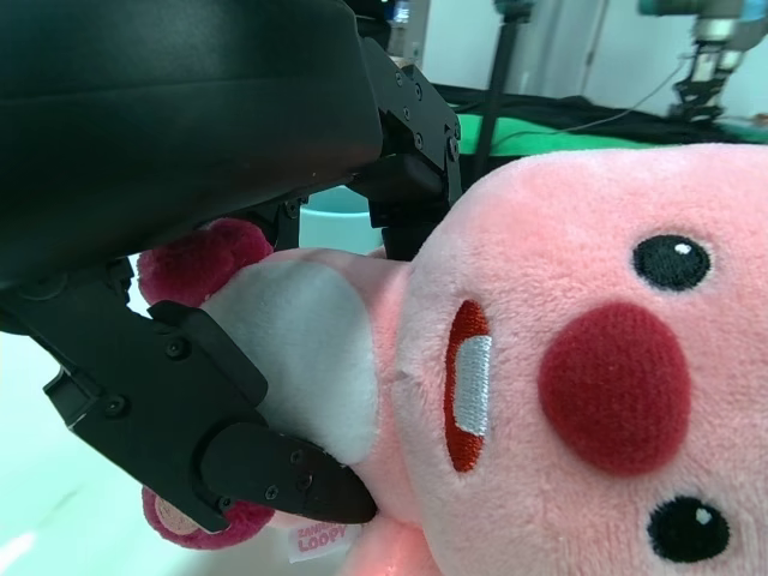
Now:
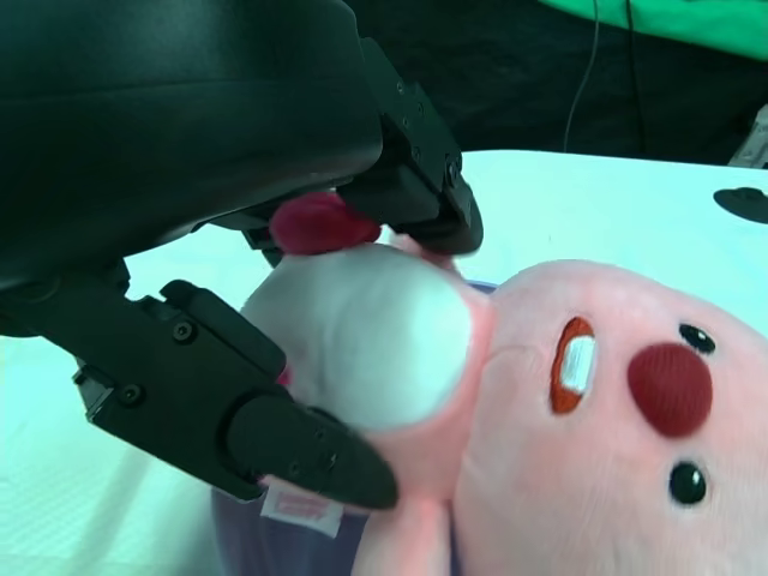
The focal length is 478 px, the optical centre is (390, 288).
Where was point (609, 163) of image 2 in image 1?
out of view
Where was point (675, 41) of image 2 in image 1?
out of view
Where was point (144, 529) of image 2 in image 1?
out of view
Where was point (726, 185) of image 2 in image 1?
out of view
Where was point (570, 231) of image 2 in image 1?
out of view
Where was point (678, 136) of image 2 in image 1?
out of view
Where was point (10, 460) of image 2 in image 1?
out of view
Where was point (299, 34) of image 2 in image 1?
on the gripper
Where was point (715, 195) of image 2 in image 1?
out of view
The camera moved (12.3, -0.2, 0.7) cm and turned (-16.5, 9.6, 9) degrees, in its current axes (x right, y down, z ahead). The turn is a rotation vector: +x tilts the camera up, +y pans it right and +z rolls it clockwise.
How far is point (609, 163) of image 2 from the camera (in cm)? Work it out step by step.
Match in image 1: out of view, so can't triangulate
Estimated depth ≈ 46.9 cm
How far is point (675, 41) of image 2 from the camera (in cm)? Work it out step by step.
Match in image 1: out of view, so can't triangulate
Estimated depth ≈ 64.4 cm
